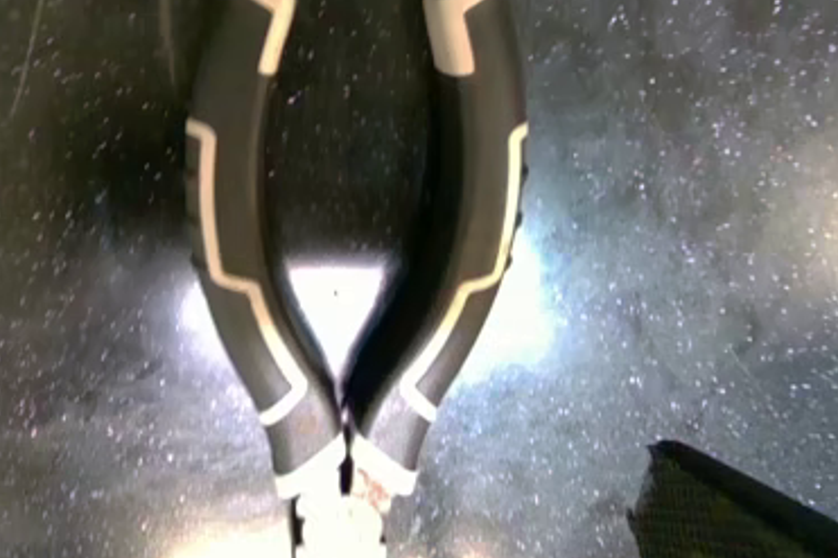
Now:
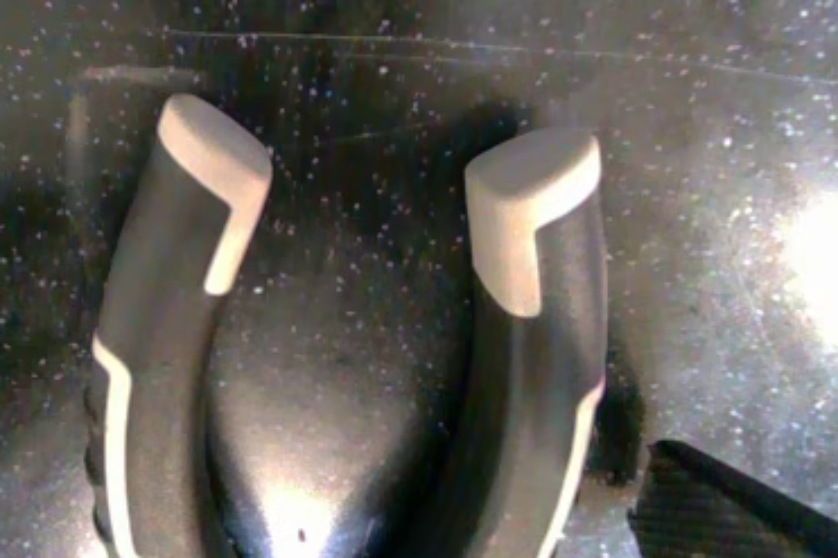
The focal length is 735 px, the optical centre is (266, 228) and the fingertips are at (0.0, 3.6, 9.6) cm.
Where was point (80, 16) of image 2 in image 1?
out of view
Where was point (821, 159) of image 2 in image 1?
out of view
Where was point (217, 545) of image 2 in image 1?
[278, 282]
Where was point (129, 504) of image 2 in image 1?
[218, 235]
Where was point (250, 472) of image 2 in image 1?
[296, 244]
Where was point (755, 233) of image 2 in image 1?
[629, 33]
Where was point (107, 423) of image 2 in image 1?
[200, 176]
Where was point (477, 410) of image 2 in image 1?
[447, 166]
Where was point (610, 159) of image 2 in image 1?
out of view
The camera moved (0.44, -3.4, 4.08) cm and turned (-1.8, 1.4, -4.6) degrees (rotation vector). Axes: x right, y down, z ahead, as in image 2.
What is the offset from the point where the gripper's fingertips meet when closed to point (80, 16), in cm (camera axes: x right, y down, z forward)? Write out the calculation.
In image 1: out of view, so can't triangulate
Estimated depth ≈ 7.8 cm
Right of the camera = (x - centre x) * depth / focal length = (80 - 266) * 7.8 / 735 = -2.0 cm
Down from the camera = (y - centre y) * depth / focal length = (16 - 228) * 7.8 / 735 = -2.2 cm
From the fingertips = (right, down, depth) - fingertips = (-2.0, -2.2, 7.8) - (0.0, 3.6, 9.6) = (-2.0, -5.8, -1.8) cm
If I closed now, would that point be between the fingertips? no
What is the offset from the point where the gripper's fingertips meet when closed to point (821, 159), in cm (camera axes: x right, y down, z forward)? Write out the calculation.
In image 1: out of view, so can't triangulate
Estimated depth ≈ 8.6 cm
Right of the camera = (x - centre x) * depth / focal length = (821 - 266) * 8.6 / 735 = 6.5 cm
Down from the camera = (y - centre y) * depth / focal length = (159 - 228) * 8.6 / 735 = -0.8 cm
From the fingertips = (right, down, depth) - fingertips = (6.5, -0.8, 8.6) - (0.0, 3.6, 9.6) = (6.5, -4.4, -1.0) cm
If I closed now, would that point be between the fingertips? no
